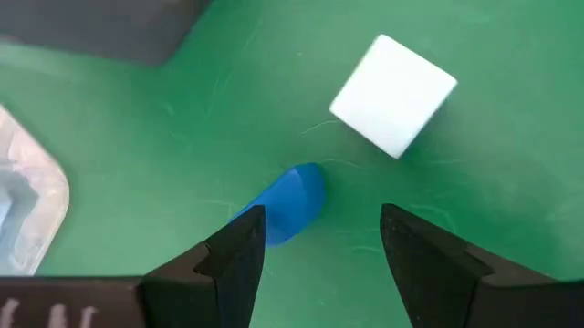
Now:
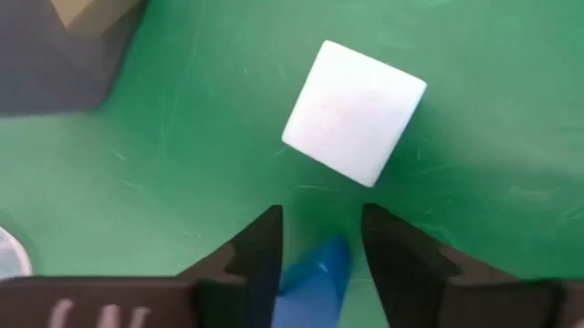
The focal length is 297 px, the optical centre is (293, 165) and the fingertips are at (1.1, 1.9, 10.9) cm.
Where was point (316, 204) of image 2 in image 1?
[338, 175]
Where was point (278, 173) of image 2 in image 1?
[310, 144]
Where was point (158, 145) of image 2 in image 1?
[208, 104]
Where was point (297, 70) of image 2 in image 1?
[347, 59]
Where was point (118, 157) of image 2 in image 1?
[168, 111]
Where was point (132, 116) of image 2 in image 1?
[190, 77]
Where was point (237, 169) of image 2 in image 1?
[276, 135]
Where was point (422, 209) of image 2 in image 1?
[431, 192]
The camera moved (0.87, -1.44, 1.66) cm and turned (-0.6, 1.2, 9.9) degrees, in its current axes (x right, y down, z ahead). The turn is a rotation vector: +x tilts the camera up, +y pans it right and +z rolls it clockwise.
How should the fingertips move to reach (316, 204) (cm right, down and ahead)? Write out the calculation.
In image 1: (338, 175)
Lens distortion: small
With the camera's turn undone = (338, 175) rotated by (0.6, -1.2, -9.9) degrees = (332, 165)
Disparity in y = 165 - 204 = -39 px
Pixels from centre = 165 - 165 = 0 px
Depth = (focal length * move down - pixels from centre * move ahead) / disparity = (297 * (-1.44) - 0 * 1.66) / (-39) = (-427.68 - 0) / (-39) = -427.68 / (-39) = 11.0 cm
Right of the camera = (x - centre x) * depth / focal length = (316 - 293) * 11.0 / 297 = 0.9 cm
Down from the camera = (y - centre y) * depth / focal length = (204 - 165) * 11.0 / 297 = 1.4 cm
From the fingertips = (right, down, depth) - fingertips = (0.9, 1.4, 11.0) - (1.1, 1.9, 10.9) = (-0.2, -0.5, 0.1) cm
Between the fingers? yes
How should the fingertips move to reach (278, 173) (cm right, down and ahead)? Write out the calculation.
In image 1: (310, 144)
Lens distortion: small
With the camera's turn undone = (310, 144) rotated by (0.6, -1.2, -9.9) degrees = (300, 139)
Disparity in y = 139 - 173 = -34 px
Pixels from centre = 139 - 165 = -26 px
Depth = (focal length * move down - pixels from centre * move ahead) / disparity = (297 * (-1.44) - (-26) * 1.66) / (-34) = (-427.68 - (-43.16)) / (-34) = -384.52 / (-34) = 11.3 cm
Right of the camera = (x - centre x) * depth / focal length = (278 - 293) * 11.3 / 297 = -0.6 cm
Down from the camera = (y - centre y) * depth / focal length = (173 - 165) * 11.3 / 297 = 0.3 cm
From the fingertips = (right, down, depth) - fingertips = (-0.6, 0.3, 11.3) - (1.1, 1.9, 10.9) = (-1.7, -1.6, 0.4) cm
Between the fingers? maybe
